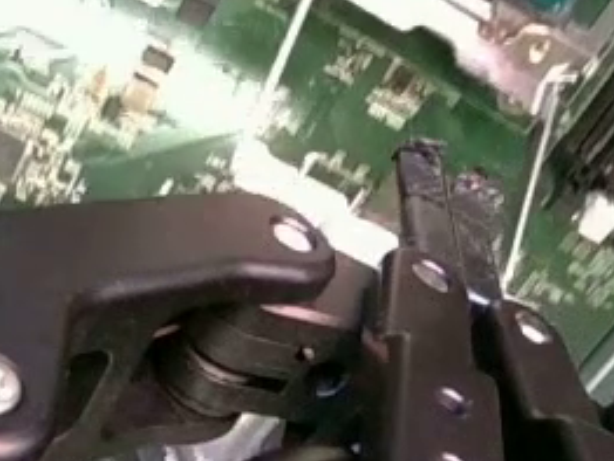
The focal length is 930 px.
### Say which is nearer to the lens: the spot at pixel column 174, row 342 or the spot at pixel column 43, row 87.
the spot at pixel column 174, row 342

### distance camera the spot at pixel column 404, row 293
11.3 centimetres

### Work out which of the spot at pixel column 237, row 284 and the spot at pixel column 36, row 391 is closer to the camera.
the spot at pixel column 36, row 391

### Compute the depth of the spot at pixel column 608, row 188 in camera coordinates.
21.9 centimetres

